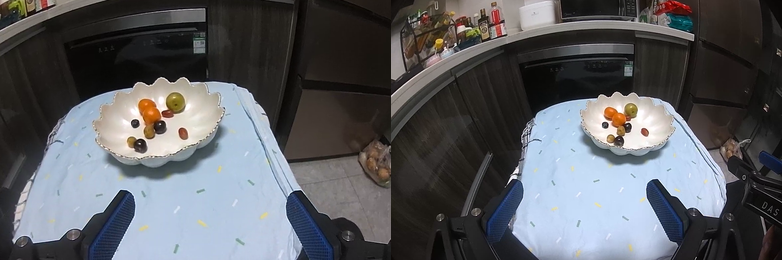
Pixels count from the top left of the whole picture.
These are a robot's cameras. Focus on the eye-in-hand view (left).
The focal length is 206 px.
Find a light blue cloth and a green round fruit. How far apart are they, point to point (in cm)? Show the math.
Light blue cloth: pixel (194, 213), depth ~ 31.4 cm
Green round fruit: pixel (175, 101), depth ~ 48.7 cm
Offset in the image plane ~ 21.6 cm
Depth offset = 48.7 - 31.4 = 17.3 cm
Distance = sqrt(offset in the image plane**2 + depth offset**2) = sqrt(21.6**2 + 17.3**2) = 27.7 cm
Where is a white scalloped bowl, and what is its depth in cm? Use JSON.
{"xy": [114, 117], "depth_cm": 45.9}
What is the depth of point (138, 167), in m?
0.39
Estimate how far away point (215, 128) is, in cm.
36.8
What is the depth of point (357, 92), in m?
0.71
